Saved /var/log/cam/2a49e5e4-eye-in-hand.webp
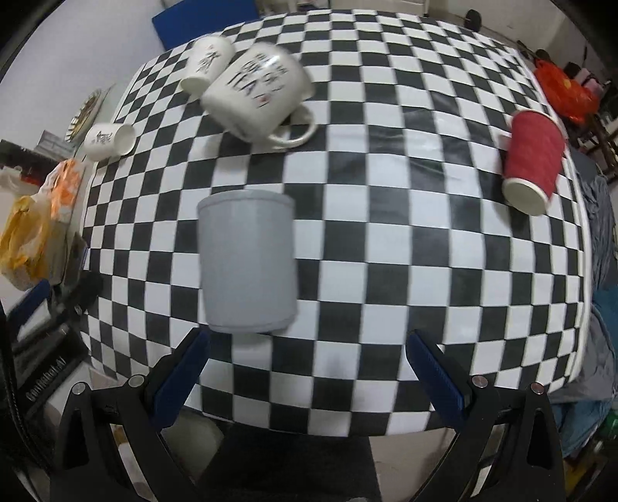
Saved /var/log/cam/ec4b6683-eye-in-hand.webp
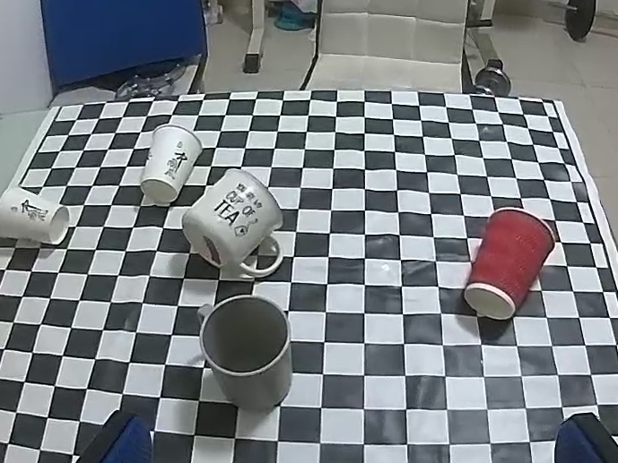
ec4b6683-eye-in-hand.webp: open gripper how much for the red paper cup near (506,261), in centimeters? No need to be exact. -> 8
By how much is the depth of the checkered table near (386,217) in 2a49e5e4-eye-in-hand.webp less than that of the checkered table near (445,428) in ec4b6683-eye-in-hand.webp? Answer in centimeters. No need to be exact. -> 34
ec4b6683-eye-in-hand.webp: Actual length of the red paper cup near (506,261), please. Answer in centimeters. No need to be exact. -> 14
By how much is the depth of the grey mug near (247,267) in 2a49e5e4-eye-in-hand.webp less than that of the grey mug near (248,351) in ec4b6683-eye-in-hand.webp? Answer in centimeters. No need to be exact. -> 40
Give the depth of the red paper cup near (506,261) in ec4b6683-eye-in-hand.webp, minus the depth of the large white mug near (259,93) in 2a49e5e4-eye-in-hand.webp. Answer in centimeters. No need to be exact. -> 44
